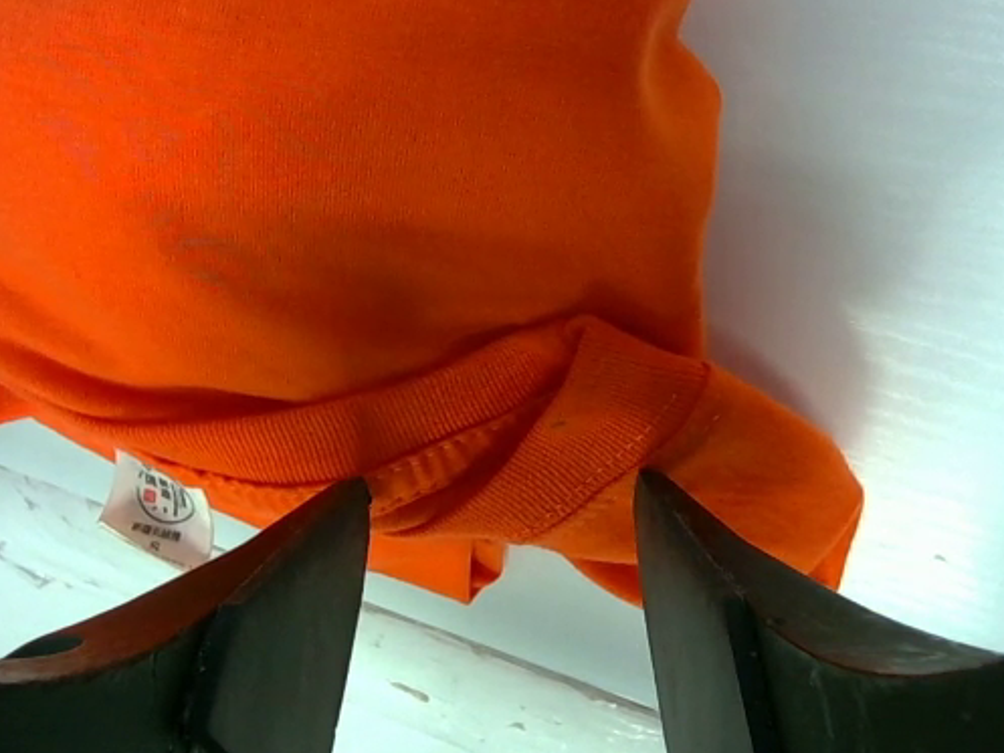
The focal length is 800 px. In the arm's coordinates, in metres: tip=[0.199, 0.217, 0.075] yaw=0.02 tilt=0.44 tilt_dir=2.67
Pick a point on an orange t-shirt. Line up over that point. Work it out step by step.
Orange t-shirt: at (285, 196)
Spot straight below the gripper: (506, 483)
Error right in the picture ≈ -0.028 m
Error up in the picture ≈ 0.059 m
Picture right, in the arm's axes = (cos(yaw), sin(yaw)) = (cos(0.02), sin(0.02)) = (1.000, 0.020)
Picture up, in the arm's axes = (-sin(yaw), cos(yaw)) = (-0.020, 1.000)
Move = error right * picture right + error up * picture up = -0.028 * (1.000, 0.020) + 0.059 * (-0.020, 1.000) = (-0.029, 0.058) m
Target = tip + move = (0.199, 0.217) + (-0.029, 0.058) = (0.170, 0.275) m
Length of the move = sqrt((-0.029)^2 + 0.058^2) = 0.065 m
Lined up before moving (within 0.02 m)? 0.065 >= 0.02, so no
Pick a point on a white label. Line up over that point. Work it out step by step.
White label: at (154, 513)
Spot straight below the gripper: (506, 483)
Error right in the picture ≈ -0.082 m
Error up in the picture ≈ -0.026 m
Picture right, in the arm's axes = (cos(yaw), sin(yaw)) = (cos(0.02), sin(0.02)) = (1.000, 0.020)
Picture up, in the arm's axes = (-sin(yaw), cos(yaw)) = (-0.020, 1.000)
Move = error right * picture right + error up * picture up = -0.082 * (1.000, 0.020) + (-0.026) * (-0.020, 1.000) = (-0.081, -0.028) m
Target = tip + move = (0.199, 0.217) + (-0.081, -0.028) = (0.118, 0.189) m
Length of the move = sqrt((-0.081)^2 + (-0.028)^2) = 0.086 m
Lined up before moving (within 0.02 m)? 0.086 >= 0.02, so no
